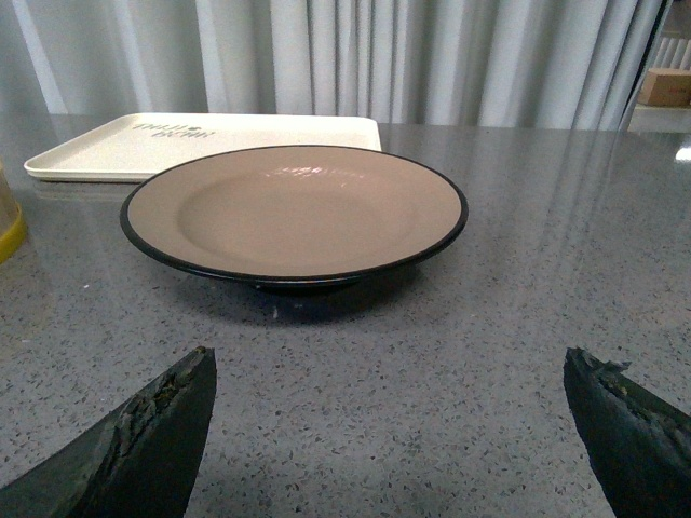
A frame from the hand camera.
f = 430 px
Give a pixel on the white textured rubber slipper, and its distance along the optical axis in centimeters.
I can't answer that: there isn't a white textured rubber slipper in the photo.

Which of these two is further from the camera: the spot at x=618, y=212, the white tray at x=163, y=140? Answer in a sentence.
My answer is the white tray at x=163, y=140.

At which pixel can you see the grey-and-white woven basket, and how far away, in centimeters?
The camera can't see the grey-and-white woven basket from here.

